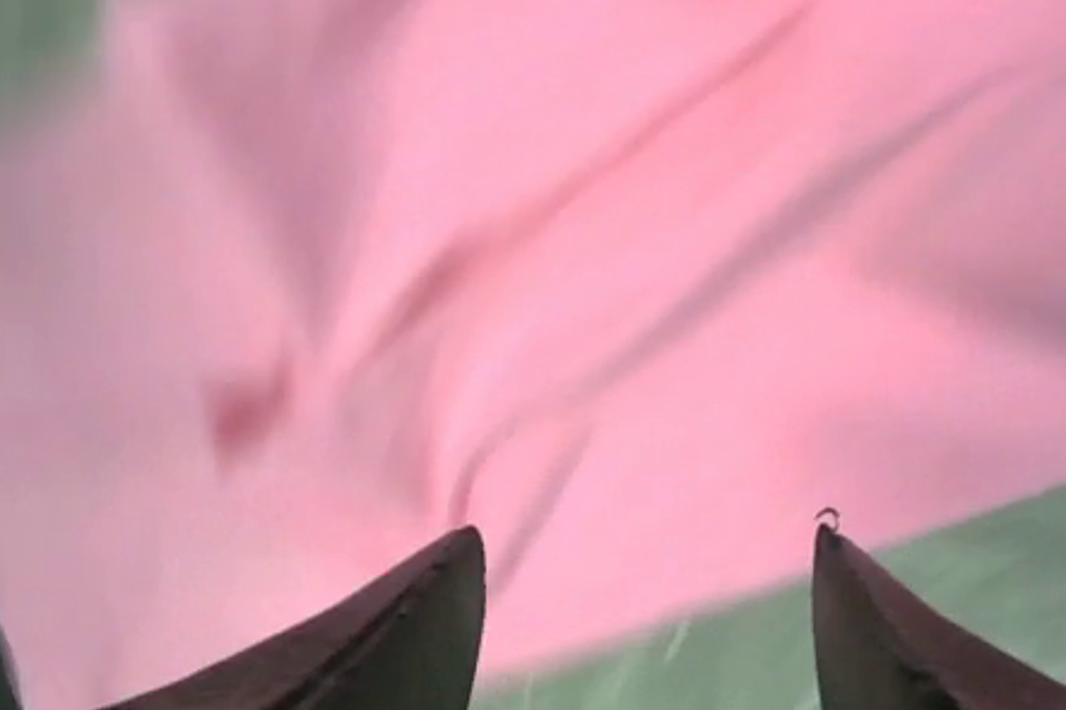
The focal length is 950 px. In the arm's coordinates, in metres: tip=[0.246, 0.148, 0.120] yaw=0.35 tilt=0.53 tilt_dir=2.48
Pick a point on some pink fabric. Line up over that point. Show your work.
Pink fabric: at (624, 217)
Where the gripper would land: (789, 336)
Offset right in the picture ≈ -0.041 m
Offset up in the picture ≈ 0.030 m
Picture right, in the arm's axes = (cos(yaw), sin(yaw)) = (cos(0.35), sin(0.35)) = (0.939, 0.343)
Picture up, in the arm's axes = (-sin(yaw), cos(yaw)) = (-0.343, 0.939)
Move = offset right * picture right + offset up * picture up = -0.041 * (0.939, 0.343) + 0.030 * (-0.343, 0.939) = (-0.049, 0.014) m
Goal = tip + move = (0.246, 0.148) + (-0.049, 0.014) = (0.197, 0.162) m
Length of the move = sqrt((-0.049)^2 + 0.014^2) = 0.051 m
Lined up to begin with (within 0.02 m)? 0.051 >= 0.02, so no
